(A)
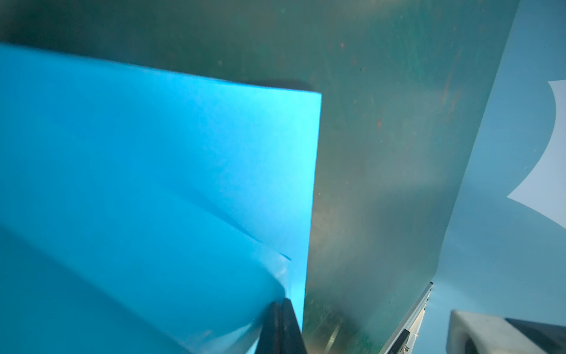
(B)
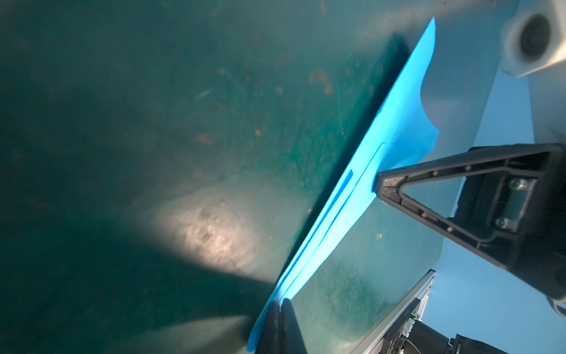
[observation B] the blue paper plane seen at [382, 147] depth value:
5.2 in.
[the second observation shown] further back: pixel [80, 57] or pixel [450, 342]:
Pixel [450, 342].
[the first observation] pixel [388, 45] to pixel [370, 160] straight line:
2.3 in.
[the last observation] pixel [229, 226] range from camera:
2.7 in.
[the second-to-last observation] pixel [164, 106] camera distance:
1.8 in.
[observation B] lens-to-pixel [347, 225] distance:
5.1 in.
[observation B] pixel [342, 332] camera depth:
6.8 in.
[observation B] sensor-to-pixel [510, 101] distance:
18.3 in.
